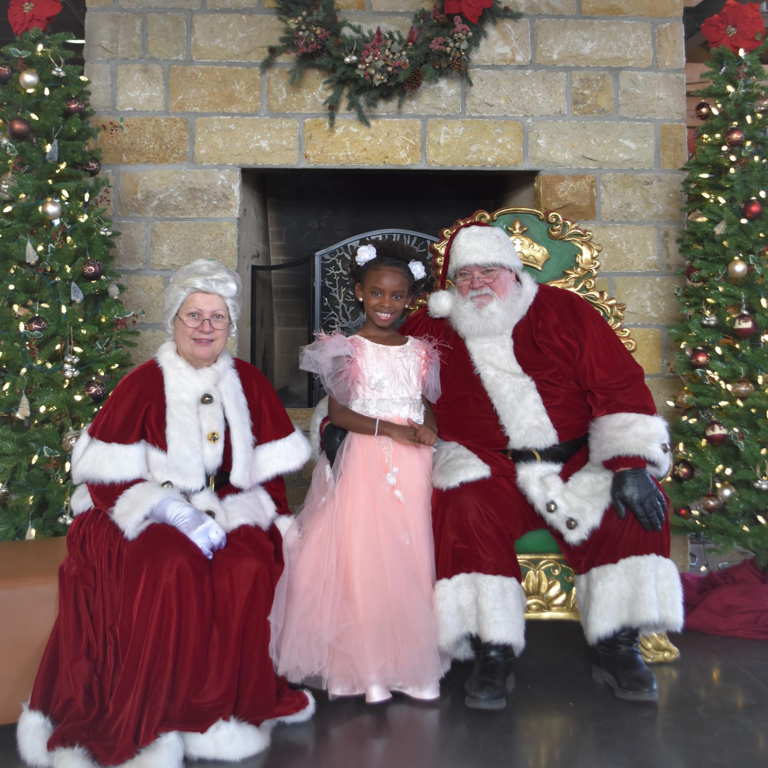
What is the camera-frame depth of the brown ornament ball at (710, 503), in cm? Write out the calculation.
Opposite edges: (702, 510), (718, 496)
True size parallel to the image plane ≈ 9.8 cm
Apparent size = √((718 − 702)² + (510 − 496)²) = 21 px
Focal length ≈ 740 px
Depth = focal length × true size / apparent size = 740 × 9.8 / 21 = 345.3 cm
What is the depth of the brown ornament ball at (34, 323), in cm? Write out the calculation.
Opposite edges: (24, 323), (48, 323)
True size parallel to the image plane ≈ 9.8 cm
Apparent size = 48 − 24 = 24 px
Depth = focal length × true size / apparent size = 740 × 9.8 / 24 = 302.2 cm
